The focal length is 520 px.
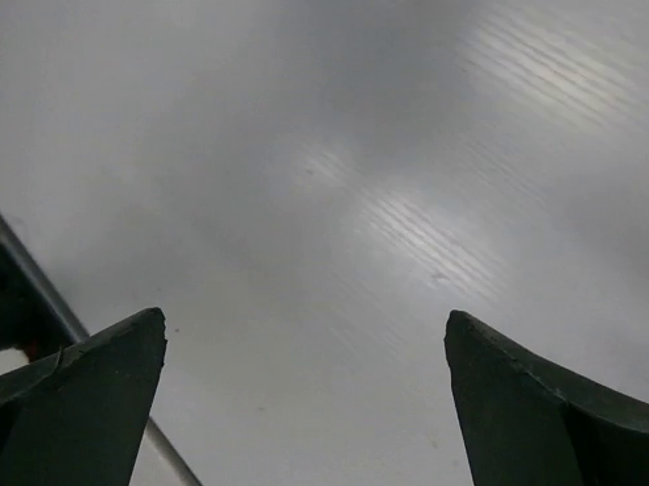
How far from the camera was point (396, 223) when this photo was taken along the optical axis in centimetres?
30.5

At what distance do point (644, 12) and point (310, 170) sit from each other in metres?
0.193

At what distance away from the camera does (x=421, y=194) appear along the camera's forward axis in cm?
29.5

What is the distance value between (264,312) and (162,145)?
0.538 ft

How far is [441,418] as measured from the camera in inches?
11.75

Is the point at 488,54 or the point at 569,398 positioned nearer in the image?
the point at 569,398

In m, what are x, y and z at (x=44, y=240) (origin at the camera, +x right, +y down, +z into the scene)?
(-0.299, -0.003, 0.548)

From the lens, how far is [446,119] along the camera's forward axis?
0.927 ft

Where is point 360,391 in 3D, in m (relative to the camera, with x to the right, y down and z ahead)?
(0.023, 0.095, 0.329)

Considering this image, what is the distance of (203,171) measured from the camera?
15.59 inches

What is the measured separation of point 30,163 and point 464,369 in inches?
21.97

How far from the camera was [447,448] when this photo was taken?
0.975 ft

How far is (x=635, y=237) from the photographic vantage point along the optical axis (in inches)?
9.28

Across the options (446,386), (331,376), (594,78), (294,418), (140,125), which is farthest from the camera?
(140,125)

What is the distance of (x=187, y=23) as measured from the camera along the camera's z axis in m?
0.393

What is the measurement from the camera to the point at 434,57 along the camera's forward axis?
0.932ft

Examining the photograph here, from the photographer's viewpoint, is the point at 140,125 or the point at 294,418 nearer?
the point at 294,418

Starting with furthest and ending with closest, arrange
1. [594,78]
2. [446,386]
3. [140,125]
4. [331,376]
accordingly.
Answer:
[140,125]
[331,376]
[446,386]
[594,78]

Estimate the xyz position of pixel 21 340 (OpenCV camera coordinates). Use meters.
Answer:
(-0.326, 0.105, 0.549)

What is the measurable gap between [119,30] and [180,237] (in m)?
0.187

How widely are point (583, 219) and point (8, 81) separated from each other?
1.929 feet

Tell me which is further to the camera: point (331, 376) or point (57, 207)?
point (57, 207)

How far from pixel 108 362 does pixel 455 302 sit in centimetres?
21.4
